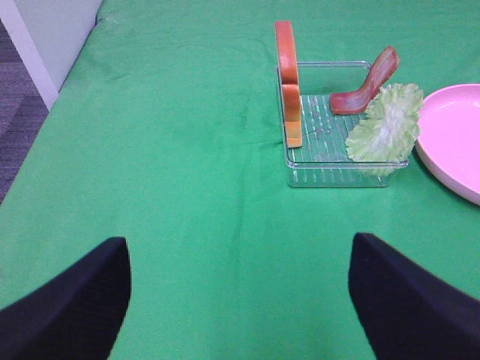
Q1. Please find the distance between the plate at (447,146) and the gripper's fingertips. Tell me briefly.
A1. 44.6 centimetres from the fingertips.

